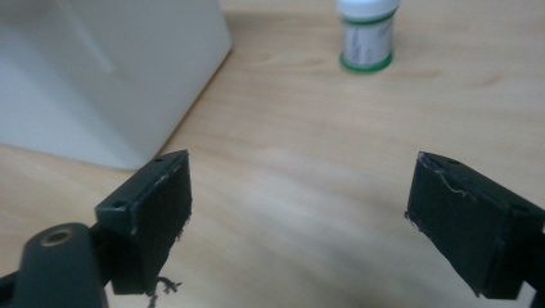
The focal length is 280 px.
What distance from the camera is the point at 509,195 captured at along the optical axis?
0.209 ft

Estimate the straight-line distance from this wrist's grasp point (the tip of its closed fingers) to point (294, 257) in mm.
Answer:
50

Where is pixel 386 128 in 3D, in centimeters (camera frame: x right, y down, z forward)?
(7.0, -1.5, 17.2)

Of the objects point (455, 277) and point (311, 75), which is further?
point (311, 75)

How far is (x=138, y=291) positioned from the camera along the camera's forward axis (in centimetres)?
6.7

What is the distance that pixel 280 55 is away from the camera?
0.247 metres

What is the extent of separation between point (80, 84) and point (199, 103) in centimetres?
9.9

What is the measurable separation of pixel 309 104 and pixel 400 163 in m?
0.076

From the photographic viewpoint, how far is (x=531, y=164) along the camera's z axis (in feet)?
0.452

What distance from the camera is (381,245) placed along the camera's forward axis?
131 mm

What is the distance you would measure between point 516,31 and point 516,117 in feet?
0.286

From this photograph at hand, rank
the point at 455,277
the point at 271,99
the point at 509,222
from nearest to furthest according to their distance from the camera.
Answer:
1. the point at 509,222
2. the point at 455,277
3. the point at 271,99

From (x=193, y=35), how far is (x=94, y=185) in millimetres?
133

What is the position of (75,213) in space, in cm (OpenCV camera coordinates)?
(-13.3, 4.1, 18.7)

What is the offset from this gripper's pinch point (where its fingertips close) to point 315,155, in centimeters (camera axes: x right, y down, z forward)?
(1.8, -0.5, 5.9)

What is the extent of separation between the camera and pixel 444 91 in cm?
17.9

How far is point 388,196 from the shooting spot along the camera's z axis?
0.474 ft

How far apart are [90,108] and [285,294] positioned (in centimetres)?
13.7

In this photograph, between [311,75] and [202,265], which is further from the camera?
[311,75]

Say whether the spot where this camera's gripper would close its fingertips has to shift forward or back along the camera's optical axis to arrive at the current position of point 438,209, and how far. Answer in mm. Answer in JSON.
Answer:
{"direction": "back", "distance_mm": 33}

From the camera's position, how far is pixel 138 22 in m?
0.162

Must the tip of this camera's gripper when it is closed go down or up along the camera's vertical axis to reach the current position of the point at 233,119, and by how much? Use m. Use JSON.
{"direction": "up", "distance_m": 0.032}

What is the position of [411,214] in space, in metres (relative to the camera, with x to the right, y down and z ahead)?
(0.046, 0.020, 0.091)

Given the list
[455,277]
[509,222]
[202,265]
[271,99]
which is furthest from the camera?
[271,99]

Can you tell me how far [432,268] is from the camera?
120 mm

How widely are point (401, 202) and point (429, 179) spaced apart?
66 millimetres

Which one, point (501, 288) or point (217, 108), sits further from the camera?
point (217, 108)
